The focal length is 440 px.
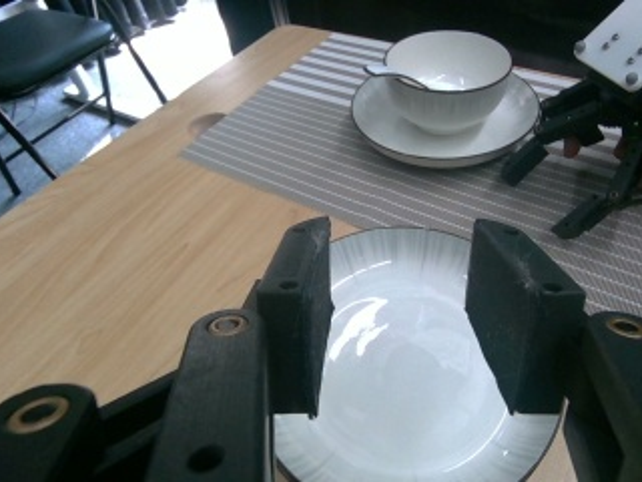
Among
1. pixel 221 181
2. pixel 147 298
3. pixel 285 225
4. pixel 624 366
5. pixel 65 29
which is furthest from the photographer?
pixel 65 29

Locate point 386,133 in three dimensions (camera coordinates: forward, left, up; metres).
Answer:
(0.423, -0.065, 0.105)

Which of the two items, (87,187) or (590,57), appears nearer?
(590,57)

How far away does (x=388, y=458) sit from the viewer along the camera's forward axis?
0.759ft

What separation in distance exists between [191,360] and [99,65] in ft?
5.494

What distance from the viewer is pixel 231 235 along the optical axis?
1.242 feet

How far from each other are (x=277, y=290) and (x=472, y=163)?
326mm

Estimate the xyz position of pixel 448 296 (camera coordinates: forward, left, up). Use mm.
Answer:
(292, -88, -38)

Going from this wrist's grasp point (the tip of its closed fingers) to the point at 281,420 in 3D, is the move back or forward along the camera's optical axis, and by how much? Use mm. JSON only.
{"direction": "forward", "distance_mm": 130}

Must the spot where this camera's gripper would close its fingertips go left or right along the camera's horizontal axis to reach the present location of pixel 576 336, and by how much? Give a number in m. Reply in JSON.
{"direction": "right", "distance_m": 0.023}

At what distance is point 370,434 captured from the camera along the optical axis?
0.242 metres

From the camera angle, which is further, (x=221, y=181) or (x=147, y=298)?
(x=221, y=181)

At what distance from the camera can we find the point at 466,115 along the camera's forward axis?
1.203 ft

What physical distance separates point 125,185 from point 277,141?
0.508ft

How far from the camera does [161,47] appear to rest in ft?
6.896

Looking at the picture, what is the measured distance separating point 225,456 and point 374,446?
21.2 cm

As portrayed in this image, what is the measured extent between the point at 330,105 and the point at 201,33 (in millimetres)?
1955

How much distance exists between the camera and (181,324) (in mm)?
327

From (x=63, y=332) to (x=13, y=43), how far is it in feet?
3.979

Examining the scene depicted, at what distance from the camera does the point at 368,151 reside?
1.402 feet

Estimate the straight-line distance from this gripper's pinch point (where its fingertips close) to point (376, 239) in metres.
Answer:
0.196

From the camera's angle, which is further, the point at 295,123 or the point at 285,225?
the point at 295,123

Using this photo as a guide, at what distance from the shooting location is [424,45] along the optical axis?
41.9 centimetres

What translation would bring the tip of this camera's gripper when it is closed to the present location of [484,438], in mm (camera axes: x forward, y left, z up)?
(117, -69, -100)

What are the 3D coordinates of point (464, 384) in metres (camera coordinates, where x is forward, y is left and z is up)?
(0.255, -0.087, -0.087)

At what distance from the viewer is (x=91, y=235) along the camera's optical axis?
15.90 inches

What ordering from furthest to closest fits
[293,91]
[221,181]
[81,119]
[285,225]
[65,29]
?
[81,119] → [65,29] → [293,91] → [221,181] → [285,225]
